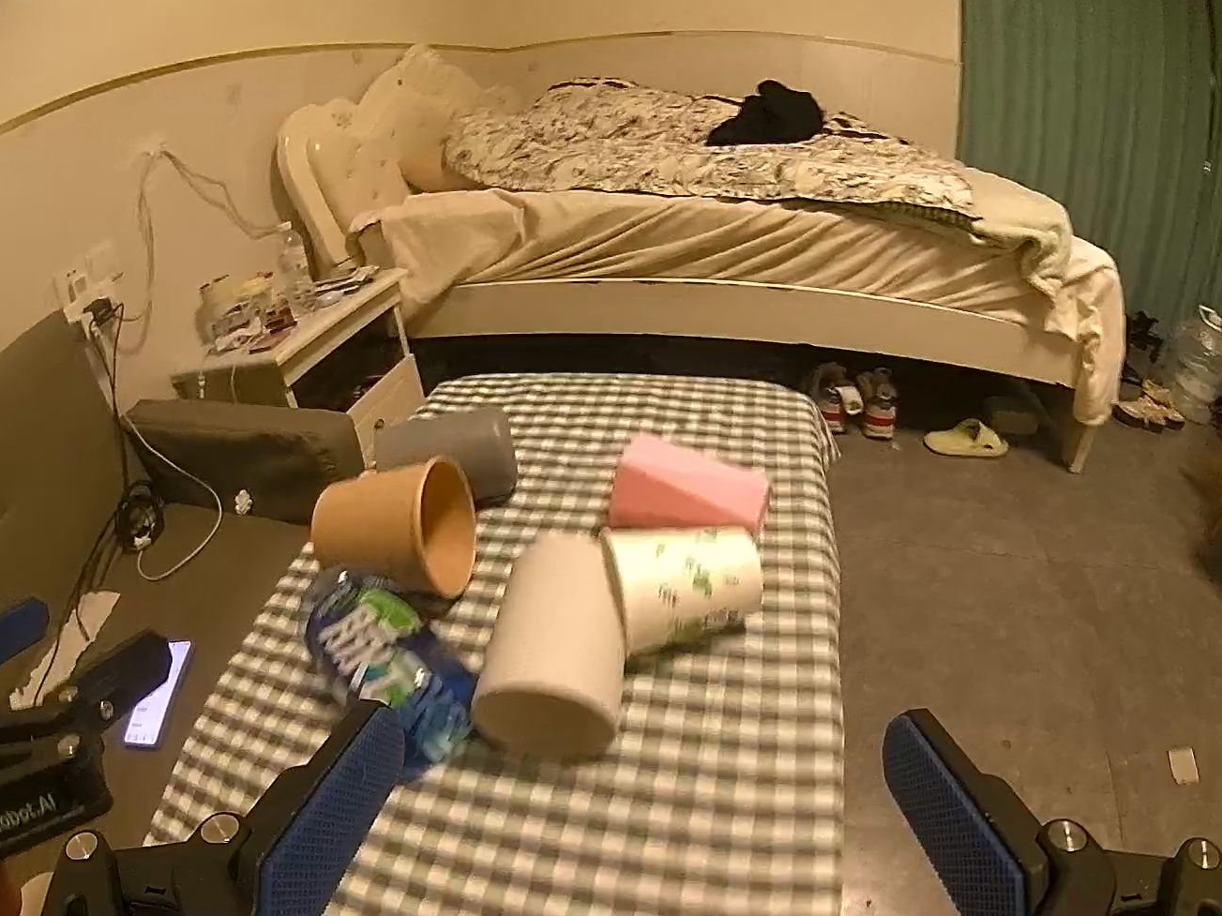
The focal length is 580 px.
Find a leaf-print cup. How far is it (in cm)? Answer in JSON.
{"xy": [683, 581], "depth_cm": 30.0}
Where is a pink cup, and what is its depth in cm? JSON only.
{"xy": [691, 490], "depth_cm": 36.2}
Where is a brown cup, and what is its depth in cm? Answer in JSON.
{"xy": [398, 536], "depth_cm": 31.7}
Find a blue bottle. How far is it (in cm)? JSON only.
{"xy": [389, 660], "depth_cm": 25.3}
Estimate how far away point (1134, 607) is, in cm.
93.0
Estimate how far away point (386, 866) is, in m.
0.236
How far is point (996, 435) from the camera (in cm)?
132.5
